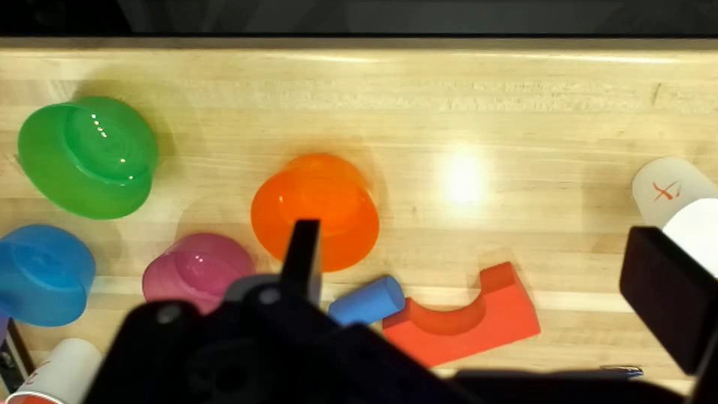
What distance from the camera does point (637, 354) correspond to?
63.2 cm

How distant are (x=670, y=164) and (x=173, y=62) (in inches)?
17.52

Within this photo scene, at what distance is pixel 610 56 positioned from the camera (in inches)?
17.59

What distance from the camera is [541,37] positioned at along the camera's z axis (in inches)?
18.66

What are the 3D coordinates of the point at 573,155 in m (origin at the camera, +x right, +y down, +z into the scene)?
(0.196, -0.043, 0.497)

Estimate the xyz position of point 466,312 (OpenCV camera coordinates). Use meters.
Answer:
(0.117, 0.120, 0.601)

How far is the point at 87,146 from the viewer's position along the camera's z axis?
1.743 feet

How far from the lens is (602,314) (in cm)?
60.2

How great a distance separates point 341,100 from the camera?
486 millimetres

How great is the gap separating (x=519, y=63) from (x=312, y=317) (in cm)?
40.1

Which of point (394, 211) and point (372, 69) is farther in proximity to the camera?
point (394, 211)

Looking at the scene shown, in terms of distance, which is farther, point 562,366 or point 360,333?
point 562,366

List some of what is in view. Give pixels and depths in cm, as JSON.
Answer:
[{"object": "tabletop", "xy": [463, 114], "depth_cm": 48.4}, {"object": "white cup", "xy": [700, 220], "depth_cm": 41.9}]

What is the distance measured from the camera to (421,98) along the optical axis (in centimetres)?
47.9

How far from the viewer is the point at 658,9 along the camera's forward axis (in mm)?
1327

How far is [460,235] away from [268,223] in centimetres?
19.2

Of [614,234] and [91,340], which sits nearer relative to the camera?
[614,234]

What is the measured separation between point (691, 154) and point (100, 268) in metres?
0.61
